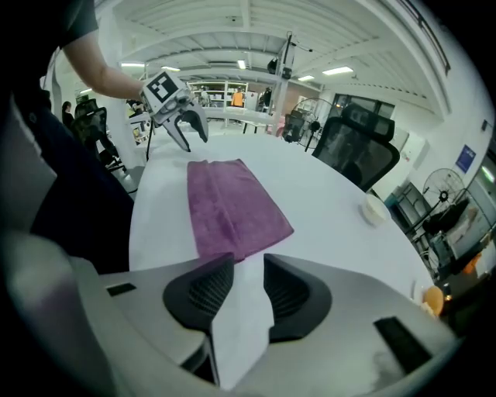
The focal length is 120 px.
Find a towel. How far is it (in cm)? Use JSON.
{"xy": [236, 218], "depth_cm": 21.5}
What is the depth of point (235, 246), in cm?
17.6
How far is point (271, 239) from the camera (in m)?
0.192
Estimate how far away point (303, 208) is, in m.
0.257
